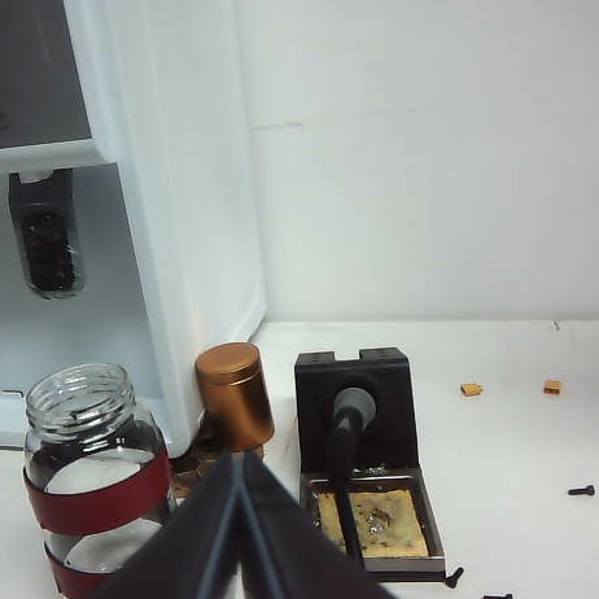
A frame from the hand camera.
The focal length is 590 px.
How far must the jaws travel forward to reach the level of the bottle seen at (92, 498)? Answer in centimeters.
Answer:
10.7 cm
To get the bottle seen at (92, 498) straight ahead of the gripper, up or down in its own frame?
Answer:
down
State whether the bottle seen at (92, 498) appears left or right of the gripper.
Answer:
left
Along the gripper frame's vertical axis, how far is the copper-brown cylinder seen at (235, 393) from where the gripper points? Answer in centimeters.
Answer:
18.1 cm down
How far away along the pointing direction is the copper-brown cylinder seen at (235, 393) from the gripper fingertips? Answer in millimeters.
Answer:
256 mm
